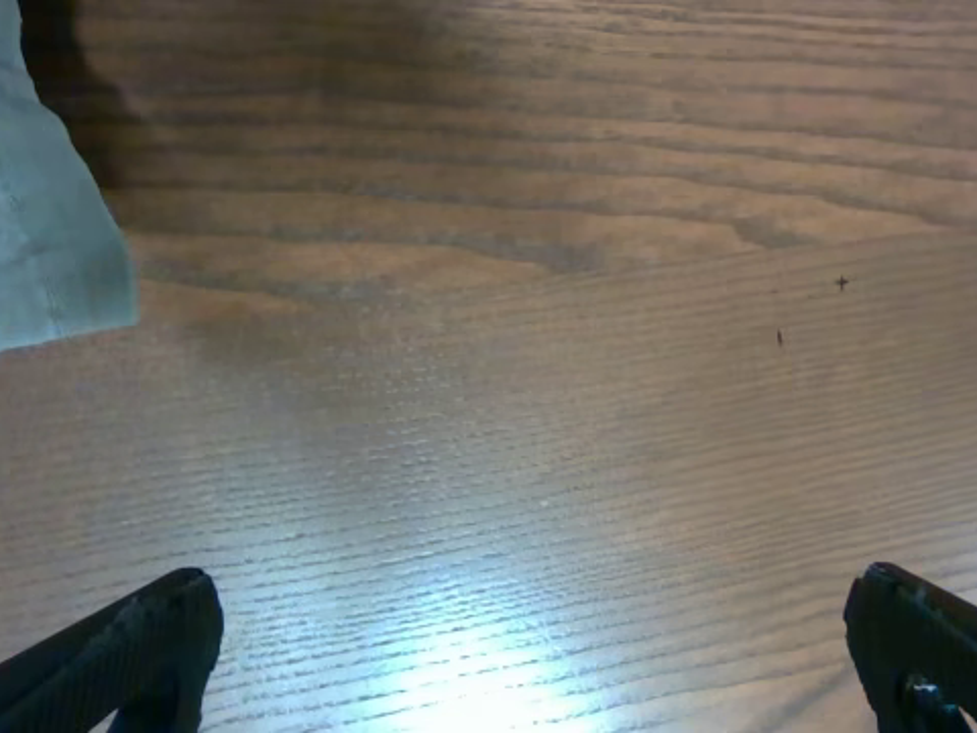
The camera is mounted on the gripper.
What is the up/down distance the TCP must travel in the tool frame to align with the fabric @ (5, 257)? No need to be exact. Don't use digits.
up by thirty-two millimetres
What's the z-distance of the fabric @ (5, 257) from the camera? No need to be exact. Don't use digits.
one hundred forty millimetres
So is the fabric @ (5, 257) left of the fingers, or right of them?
left
